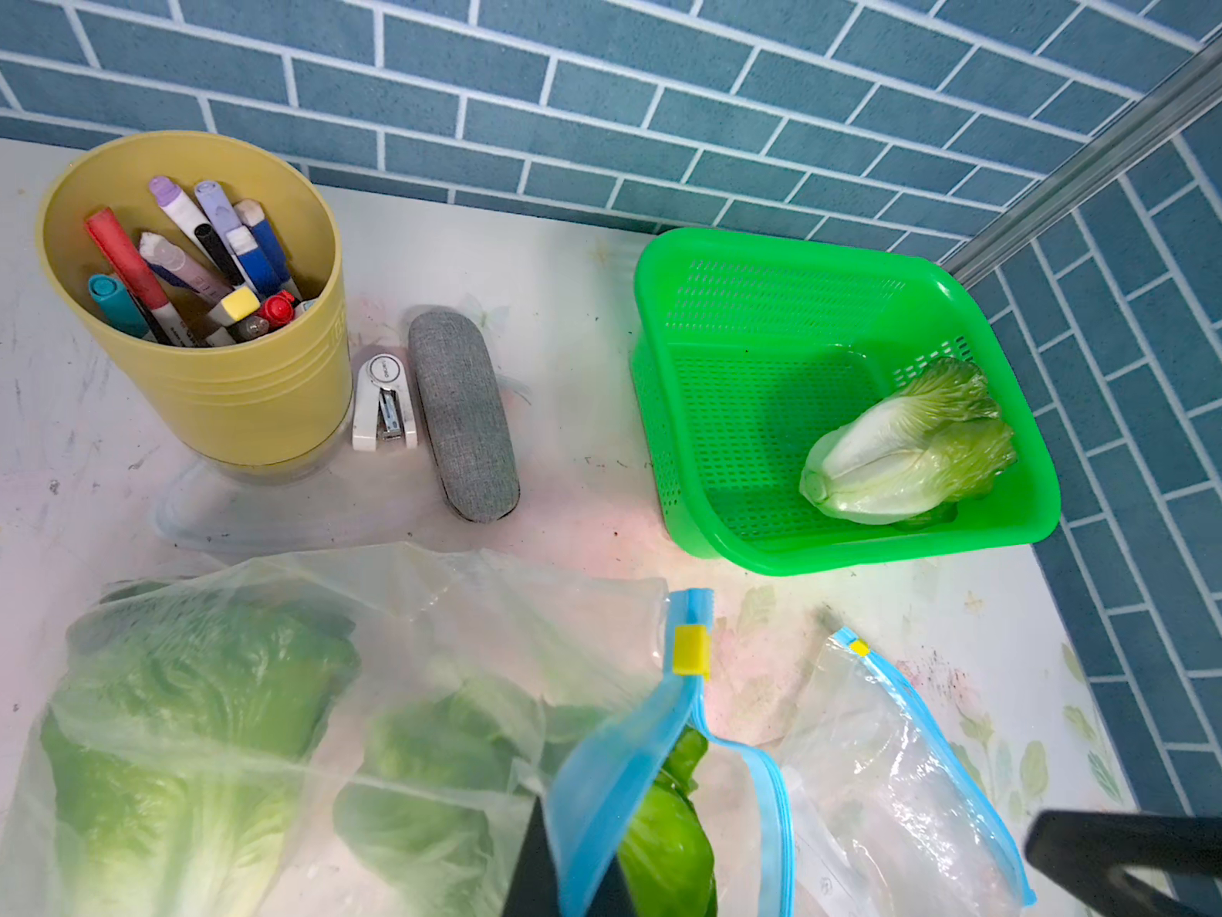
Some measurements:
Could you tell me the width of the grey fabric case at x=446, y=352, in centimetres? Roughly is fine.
6 centimetres
